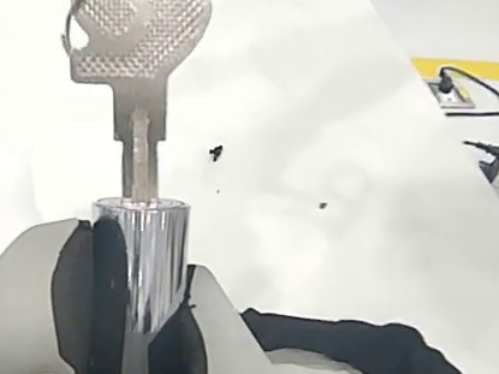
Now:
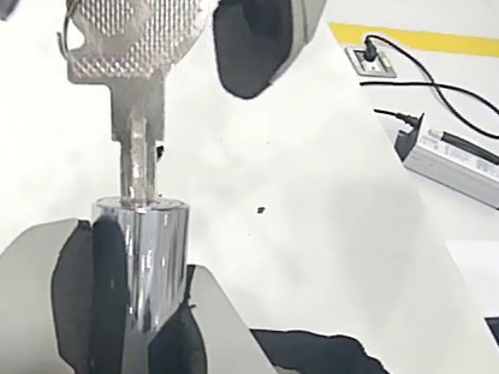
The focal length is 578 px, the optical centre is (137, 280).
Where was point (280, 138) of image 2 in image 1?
[343, 139]
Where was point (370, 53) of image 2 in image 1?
[446, 85]
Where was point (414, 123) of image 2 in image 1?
[496, 152]
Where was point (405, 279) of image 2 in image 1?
[482, 275]
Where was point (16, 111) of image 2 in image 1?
[78, 116]
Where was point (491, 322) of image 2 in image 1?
out of view
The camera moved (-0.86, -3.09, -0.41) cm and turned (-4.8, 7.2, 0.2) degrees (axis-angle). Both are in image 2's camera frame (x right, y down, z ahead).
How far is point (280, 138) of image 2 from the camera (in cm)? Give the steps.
Match in image 1: (343, 139)
Lens distortion: small
Without the rotation = (343, 139) rotated by (4.8, -7.2, -0.2) degrees = (268, 92)
Shift in y = 92 - 138 = -46 px
Pixels from centre = 92 - 280 = -188 px
Depth = (focal length * move down - pixels from centre * move ahead) / shift = (578 * (-3.09) - (-188) * (-0.41)) / (-46) = (-1786.02 - 77.08) / (-46) = -1863.1 / (-46) = 40.5 cm
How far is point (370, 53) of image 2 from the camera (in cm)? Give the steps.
Match in image 1: (446, 85)
Lens distortion: too large to triangulate
Estimated depth ≈ 160.6 cm
